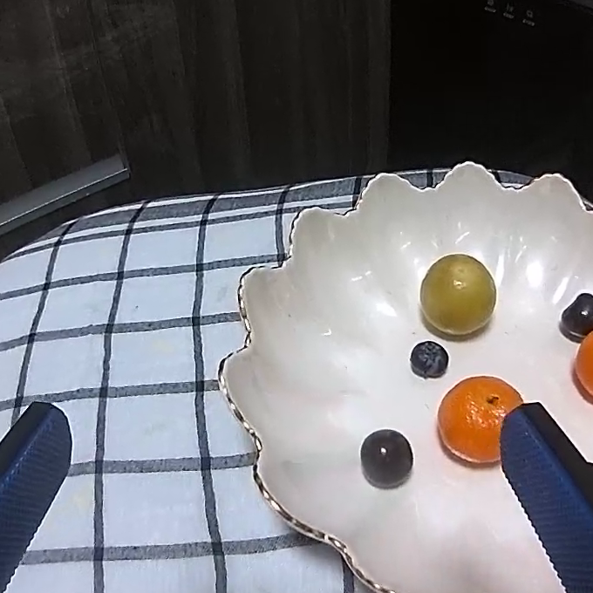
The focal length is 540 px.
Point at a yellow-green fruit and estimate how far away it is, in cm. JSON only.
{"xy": [458, 287], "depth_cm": 30.6}
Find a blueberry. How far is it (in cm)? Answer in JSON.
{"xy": [385, 456], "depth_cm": 24.7}
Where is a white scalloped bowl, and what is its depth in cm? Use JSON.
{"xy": [323, 373], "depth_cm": 30.5}
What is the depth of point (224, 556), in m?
0.238
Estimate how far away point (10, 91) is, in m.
0.517
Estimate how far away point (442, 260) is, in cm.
31.8
